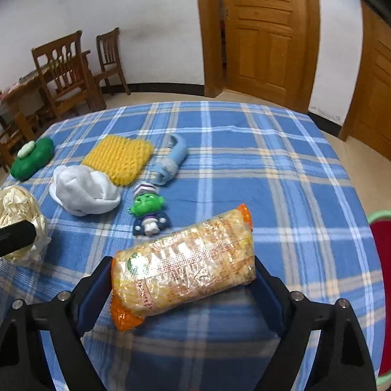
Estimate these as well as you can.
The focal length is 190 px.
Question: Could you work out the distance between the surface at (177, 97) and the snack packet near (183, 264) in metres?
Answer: Between the surface at (177, 97) and the snack packet near (183, 264), the distance is 1.95m.

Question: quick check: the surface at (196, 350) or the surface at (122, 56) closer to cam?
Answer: In the comparison between the surface at (196, 350) and the surface at (122, 56), the closer to the camera is the surface at (196, 350).

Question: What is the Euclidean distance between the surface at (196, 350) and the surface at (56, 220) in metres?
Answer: Straight-line distance, the surface at (196, 350) to the surface at (56, 220): 0.18m.

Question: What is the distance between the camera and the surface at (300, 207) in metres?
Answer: The distance between the lens and the surface at (300, 207) is 0.15m.

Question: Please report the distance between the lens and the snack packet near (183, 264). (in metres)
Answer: The snack packet near (183, 264) has a depth from the camera of 0.09m.

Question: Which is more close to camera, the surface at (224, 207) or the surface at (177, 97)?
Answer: In the depth comparison of the surface at (224, 207) and the surface at (177, 97), the closer one is the surface at (224, 207).

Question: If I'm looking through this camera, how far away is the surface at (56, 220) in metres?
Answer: Seen from the camera, the surface at (56, 220) lies at a depth of 0.15m.

